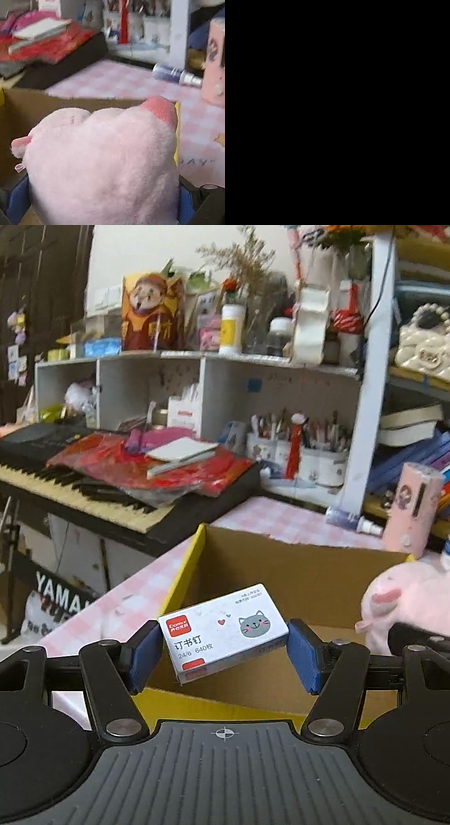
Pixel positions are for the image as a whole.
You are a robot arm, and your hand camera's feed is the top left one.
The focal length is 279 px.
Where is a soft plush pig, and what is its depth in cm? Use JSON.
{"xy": [104, 173], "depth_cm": 10.0}
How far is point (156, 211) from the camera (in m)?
0.10
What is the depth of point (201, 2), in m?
0.58
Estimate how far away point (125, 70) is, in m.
0.69
